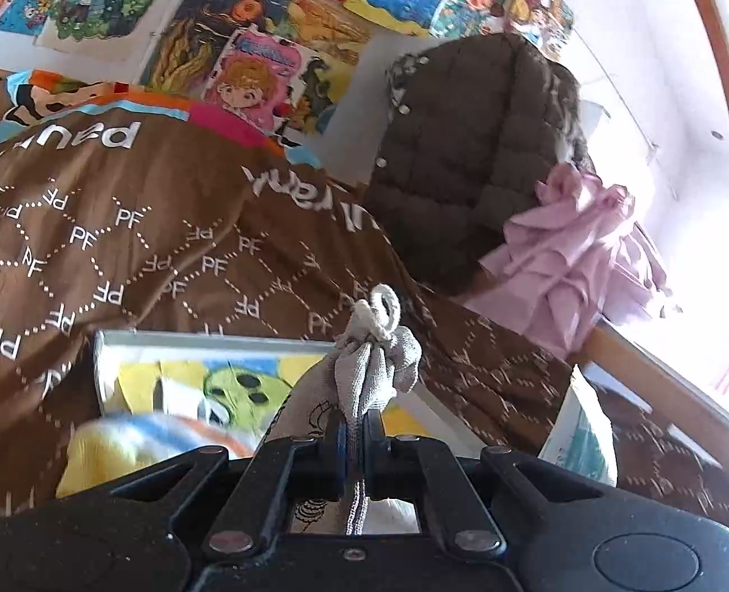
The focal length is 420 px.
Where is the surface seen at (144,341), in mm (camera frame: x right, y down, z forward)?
(-199, 39, 343)

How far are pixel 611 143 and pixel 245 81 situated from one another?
1.753 metres

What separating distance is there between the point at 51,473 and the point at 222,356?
0.775ft

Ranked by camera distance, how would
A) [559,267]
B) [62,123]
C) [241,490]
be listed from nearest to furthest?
[241,490] → [62,123] → [559,267]

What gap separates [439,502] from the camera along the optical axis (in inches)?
2.75

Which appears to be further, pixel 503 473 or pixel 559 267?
pixel 559 267

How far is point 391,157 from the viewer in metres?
0.922

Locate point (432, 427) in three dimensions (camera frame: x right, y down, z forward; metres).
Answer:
(0.079, 0.150, 0.460)

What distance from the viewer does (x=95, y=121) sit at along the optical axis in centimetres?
49.2

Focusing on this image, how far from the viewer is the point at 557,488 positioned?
0.076 m

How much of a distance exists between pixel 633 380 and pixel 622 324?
0.133 metres

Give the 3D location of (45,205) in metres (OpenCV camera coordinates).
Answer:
(-0.349, -0.106, 0.355)

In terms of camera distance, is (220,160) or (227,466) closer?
(227,466)

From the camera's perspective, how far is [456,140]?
85.6 centimetres

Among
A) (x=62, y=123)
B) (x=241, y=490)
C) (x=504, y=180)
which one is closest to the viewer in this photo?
(x=241, y=490)

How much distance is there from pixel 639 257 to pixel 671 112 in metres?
2.194

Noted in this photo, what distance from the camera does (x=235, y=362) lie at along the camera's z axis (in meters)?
0.410

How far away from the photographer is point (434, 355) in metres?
0.613

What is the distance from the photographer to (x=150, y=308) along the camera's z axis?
39.0 cm

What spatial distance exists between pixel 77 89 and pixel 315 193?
23.95 inches

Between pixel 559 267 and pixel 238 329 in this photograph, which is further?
pixel 559 267

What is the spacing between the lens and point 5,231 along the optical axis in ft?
0.931

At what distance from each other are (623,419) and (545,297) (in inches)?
9.65
